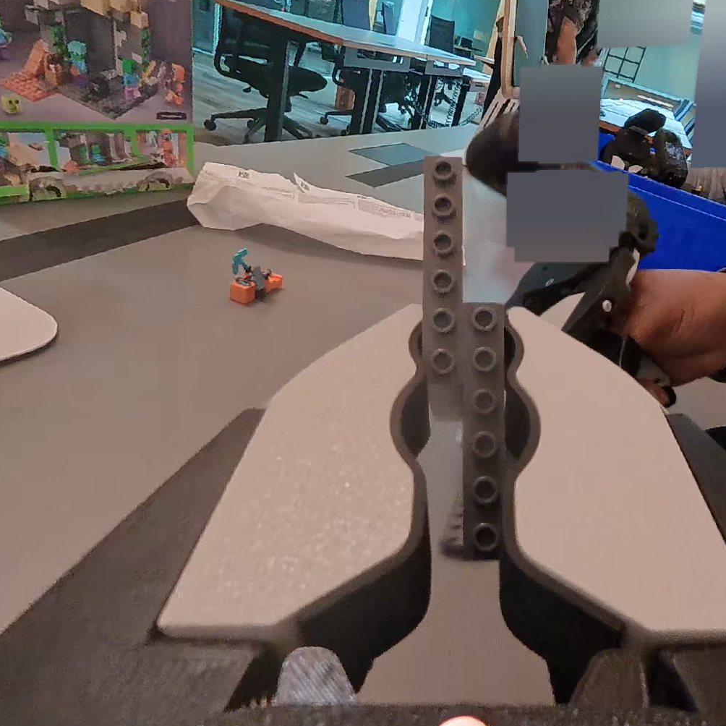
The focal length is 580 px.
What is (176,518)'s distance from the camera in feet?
0.263

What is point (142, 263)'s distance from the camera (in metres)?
0.449

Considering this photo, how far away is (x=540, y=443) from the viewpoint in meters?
0.084

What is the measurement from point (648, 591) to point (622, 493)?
0.015 meters

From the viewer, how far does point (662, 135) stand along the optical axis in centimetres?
96.2

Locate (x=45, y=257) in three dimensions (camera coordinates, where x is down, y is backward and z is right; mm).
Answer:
(-70, -433, -200)

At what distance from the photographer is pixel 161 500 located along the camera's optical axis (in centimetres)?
8.4

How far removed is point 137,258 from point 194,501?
40.6 centimetres

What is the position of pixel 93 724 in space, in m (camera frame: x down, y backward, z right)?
(0.033, -0.060, -0.024)

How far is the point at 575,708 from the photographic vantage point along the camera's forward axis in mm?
51

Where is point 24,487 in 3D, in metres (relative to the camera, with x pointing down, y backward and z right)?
(0.048, -0.259, -0.126)

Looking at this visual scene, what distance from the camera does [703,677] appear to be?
5.4 centimetres

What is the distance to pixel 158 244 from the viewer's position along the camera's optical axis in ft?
1.590

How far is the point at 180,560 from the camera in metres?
0.075
